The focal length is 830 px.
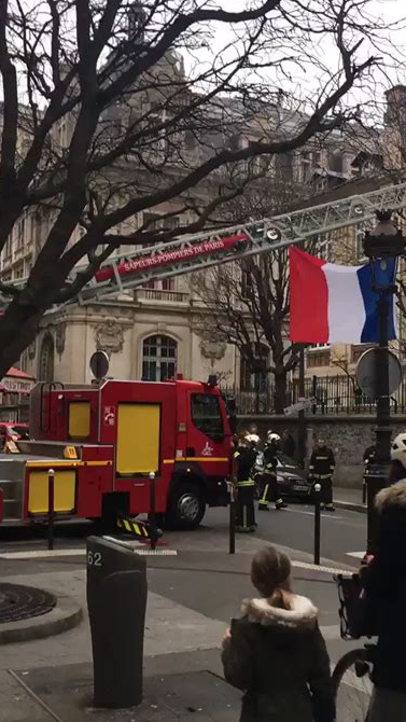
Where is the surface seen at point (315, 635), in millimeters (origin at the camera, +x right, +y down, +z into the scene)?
(449, 1098, 3305)

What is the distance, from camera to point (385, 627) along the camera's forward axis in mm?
3205

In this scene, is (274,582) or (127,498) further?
(127,498)

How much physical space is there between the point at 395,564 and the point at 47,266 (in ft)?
18.2

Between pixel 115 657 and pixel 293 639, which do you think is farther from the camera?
pixel 115 657

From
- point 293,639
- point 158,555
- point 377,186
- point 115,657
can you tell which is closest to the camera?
point 293,639

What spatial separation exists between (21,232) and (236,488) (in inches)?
443

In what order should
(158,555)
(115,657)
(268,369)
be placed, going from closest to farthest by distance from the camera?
(115,657) → (158,555) → (268,369)

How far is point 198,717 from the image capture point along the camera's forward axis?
5.34 m

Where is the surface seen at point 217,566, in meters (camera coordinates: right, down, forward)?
(0.20, 2.89, 11.66)

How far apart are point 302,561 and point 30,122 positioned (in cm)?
762

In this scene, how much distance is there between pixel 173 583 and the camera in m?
10.3

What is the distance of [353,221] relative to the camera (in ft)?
57.1

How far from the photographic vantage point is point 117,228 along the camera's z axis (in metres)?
22.7

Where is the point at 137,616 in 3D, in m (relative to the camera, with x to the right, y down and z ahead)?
(-0.43, 1.69, 5.45)

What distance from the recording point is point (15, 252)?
34943mm

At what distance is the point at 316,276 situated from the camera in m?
13.7

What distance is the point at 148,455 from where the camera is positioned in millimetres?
14782

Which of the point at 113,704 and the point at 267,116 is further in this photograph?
the point at 267,116

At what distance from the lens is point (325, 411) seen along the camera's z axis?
95.9 feet

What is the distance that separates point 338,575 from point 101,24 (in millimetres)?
6253

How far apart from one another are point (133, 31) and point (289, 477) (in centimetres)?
1560

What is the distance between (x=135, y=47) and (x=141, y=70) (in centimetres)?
71
